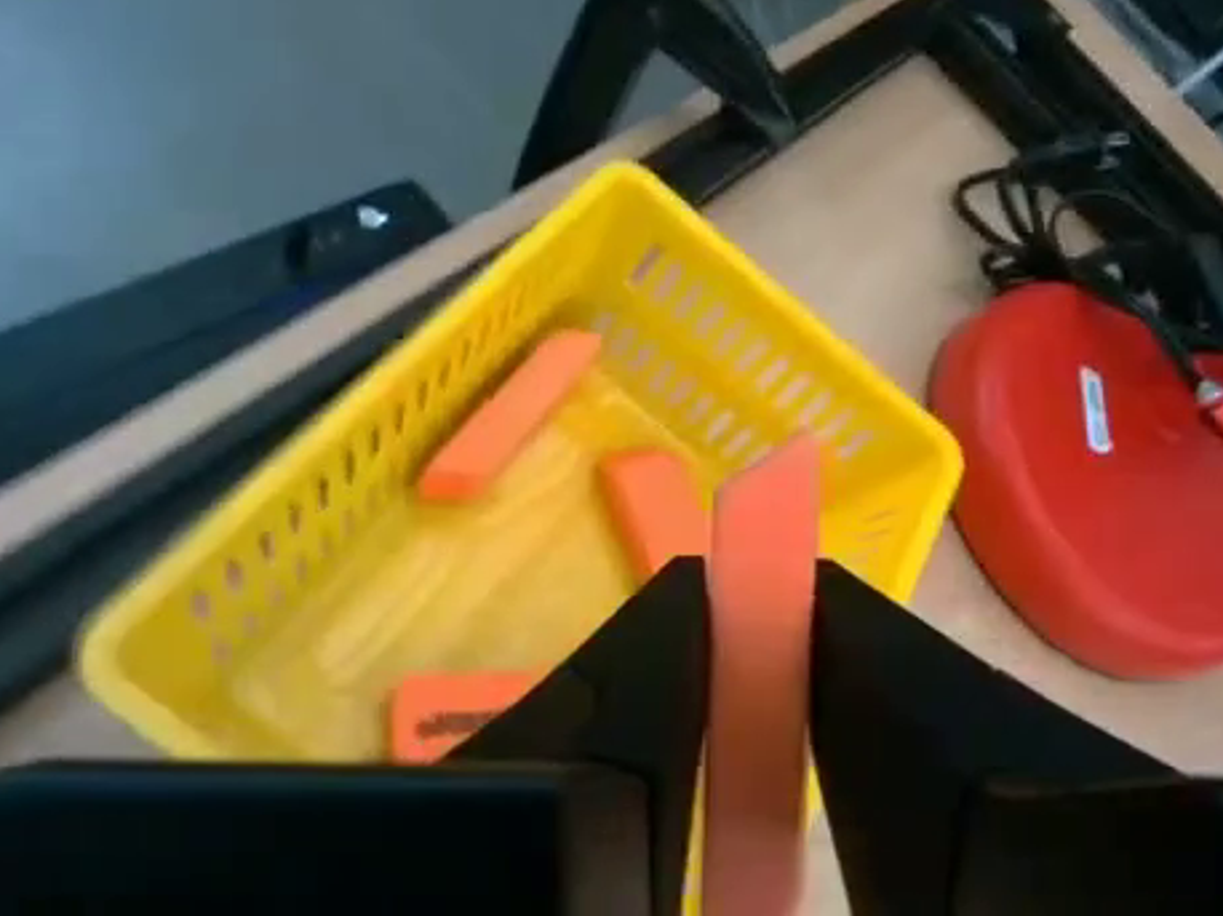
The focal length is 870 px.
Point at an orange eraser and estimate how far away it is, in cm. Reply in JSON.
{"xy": [514, 409], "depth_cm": 20.5}
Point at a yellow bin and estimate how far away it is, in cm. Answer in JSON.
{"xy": [335, 586], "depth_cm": 19.2}
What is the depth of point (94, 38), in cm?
113.6
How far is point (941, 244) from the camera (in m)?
0.347
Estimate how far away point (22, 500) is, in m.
0.170
